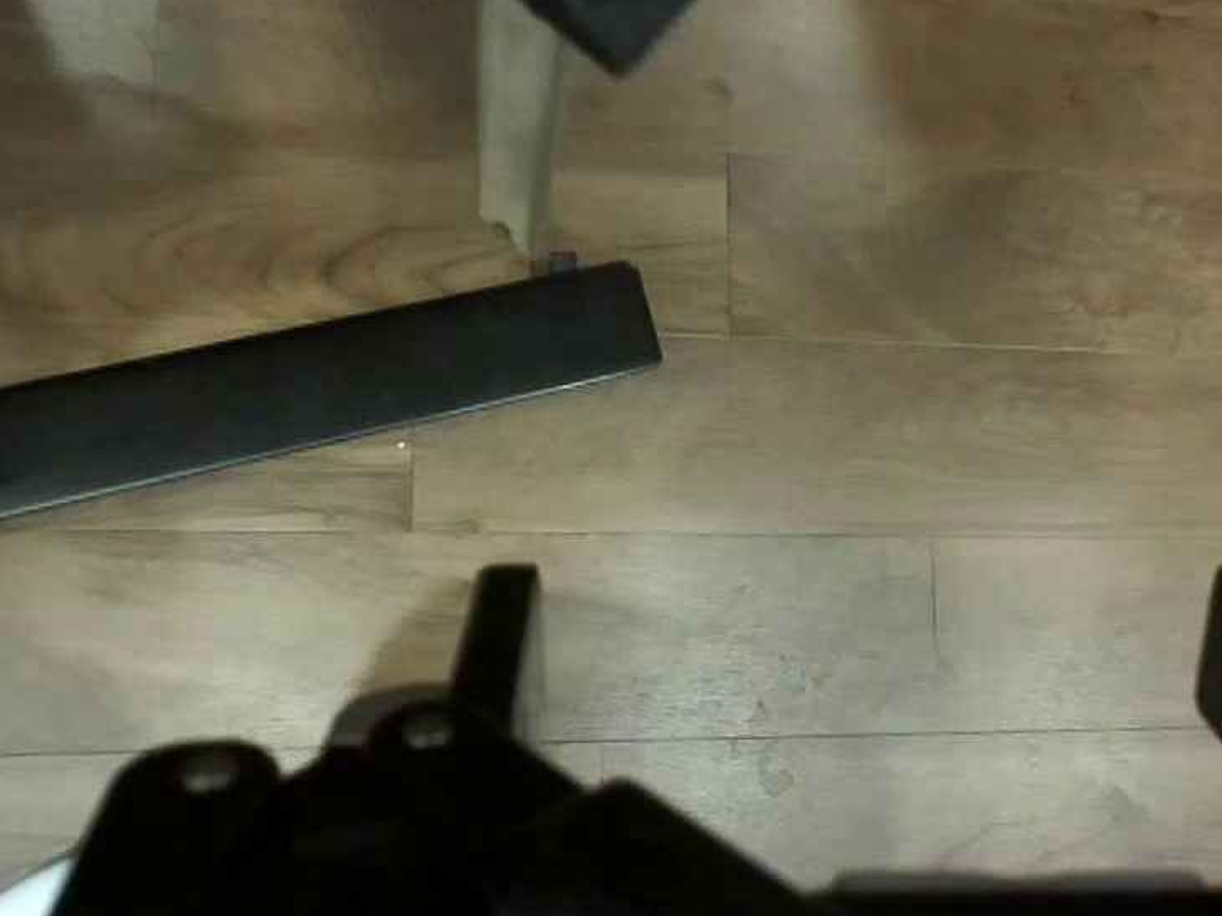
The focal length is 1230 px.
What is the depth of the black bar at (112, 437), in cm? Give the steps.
Real size ≈ 7.7 cm
Edge pixels: (96, 369), (124, 487)
Apparent size = √((124 - 96)² + (487 - 369)²) = 121 px
Depth = focal length · real size / apparent size = 1230 · 7.7 / 121 = 78.3 cm
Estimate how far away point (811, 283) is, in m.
0.96
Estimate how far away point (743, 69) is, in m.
0.98
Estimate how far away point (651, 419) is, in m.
0.93
